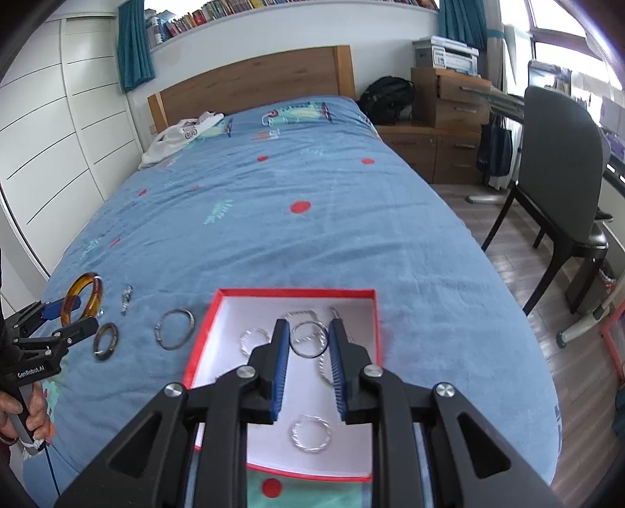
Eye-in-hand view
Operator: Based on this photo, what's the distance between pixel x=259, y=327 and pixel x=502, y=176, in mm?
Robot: 1821 mm
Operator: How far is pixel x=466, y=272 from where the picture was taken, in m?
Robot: 0.310 m
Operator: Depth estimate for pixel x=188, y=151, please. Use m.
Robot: 1.093 m
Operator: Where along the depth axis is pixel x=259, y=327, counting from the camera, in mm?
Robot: 298 mm
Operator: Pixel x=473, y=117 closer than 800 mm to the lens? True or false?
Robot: false
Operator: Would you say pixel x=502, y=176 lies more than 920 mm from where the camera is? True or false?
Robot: true
